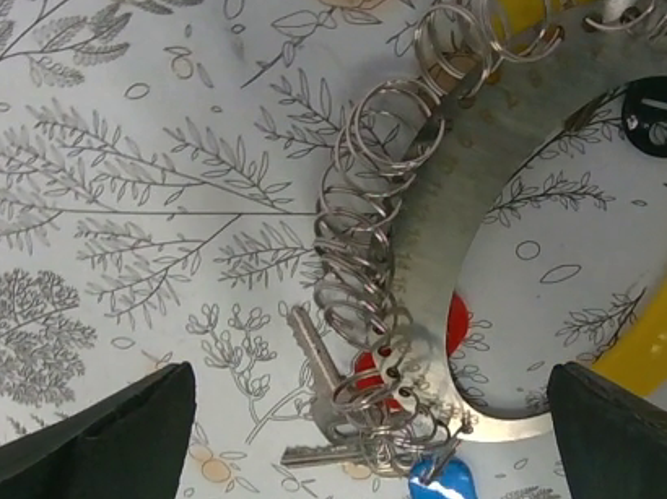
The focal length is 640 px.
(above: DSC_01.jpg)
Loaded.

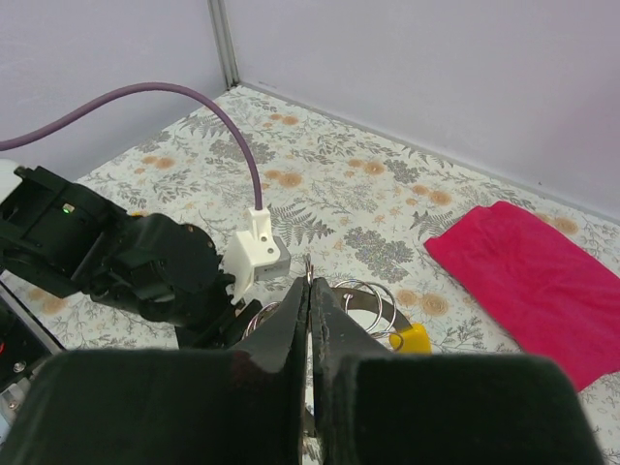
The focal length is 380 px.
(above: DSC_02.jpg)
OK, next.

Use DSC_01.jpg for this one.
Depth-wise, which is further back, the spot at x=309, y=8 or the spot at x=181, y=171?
spot at x=181, y=171
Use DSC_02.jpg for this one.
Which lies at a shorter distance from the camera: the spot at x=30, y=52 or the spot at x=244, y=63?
spot at x=30, y=52
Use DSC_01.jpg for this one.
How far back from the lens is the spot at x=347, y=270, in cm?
18.8
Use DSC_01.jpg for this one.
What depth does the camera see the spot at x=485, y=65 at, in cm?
14.8
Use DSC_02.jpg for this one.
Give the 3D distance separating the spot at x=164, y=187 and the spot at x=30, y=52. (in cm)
33.0
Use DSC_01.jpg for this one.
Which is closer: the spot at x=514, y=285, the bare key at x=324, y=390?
spot at x=514, y=285
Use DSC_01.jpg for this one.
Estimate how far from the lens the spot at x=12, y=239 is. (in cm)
22.3
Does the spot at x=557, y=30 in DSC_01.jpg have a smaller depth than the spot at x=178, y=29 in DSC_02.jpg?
yes
